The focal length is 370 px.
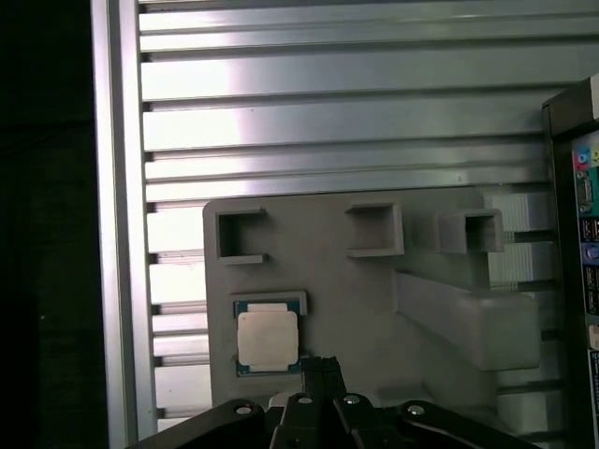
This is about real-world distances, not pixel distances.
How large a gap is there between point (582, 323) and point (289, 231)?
0.231 metres

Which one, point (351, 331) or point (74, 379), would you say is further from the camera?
point (74, 379)

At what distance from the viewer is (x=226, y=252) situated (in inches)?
10.31

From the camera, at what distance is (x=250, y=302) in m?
0.269

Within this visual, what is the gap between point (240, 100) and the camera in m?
0.293

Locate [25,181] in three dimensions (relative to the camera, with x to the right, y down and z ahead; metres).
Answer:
(-0.825, -0.140, 1.114)

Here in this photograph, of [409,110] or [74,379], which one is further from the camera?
[74,379]

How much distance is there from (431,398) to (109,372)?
0.247 m

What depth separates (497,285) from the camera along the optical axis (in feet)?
0.960

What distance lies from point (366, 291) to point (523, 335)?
0.144 metres

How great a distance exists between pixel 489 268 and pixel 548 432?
5.38 inches

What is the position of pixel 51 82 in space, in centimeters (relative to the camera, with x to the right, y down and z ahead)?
(-75.5, -44.6, 112.4)

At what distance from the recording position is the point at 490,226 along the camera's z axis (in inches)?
10.01

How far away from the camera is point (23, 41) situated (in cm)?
113.0

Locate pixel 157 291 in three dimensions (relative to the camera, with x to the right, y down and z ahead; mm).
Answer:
(-108, 49, 287)

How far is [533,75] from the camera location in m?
0.298

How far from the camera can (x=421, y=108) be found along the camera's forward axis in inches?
11.63

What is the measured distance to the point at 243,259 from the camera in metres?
0.245

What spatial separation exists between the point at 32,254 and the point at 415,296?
1237 millimetres

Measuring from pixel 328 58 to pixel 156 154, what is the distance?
156 millimetres

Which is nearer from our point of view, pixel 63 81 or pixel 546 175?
pixel 546 175
